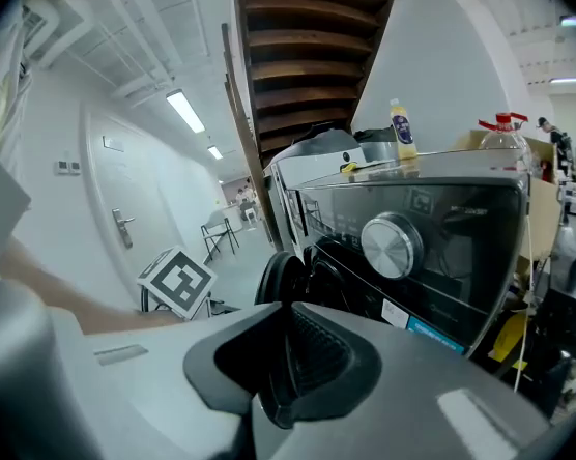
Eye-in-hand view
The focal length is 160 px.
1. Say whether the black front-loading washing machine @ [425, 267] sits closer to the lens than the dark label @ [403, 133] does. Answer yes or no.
Yes.
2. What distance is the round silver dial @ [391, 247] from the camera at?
12.1 centimetres.
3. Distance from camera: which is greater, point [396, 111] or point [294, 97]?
Point [294, 97].
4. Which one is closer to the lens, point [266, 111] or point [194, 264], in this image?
Point [194, 264].
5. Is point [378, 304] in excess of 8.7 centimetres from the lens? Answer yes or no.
Yes.
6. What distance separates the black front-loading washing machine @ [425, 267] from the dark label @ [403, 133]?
53.3 centimetres.
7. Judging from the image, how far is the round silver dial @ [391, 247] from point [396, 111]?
55.8 centimetres.
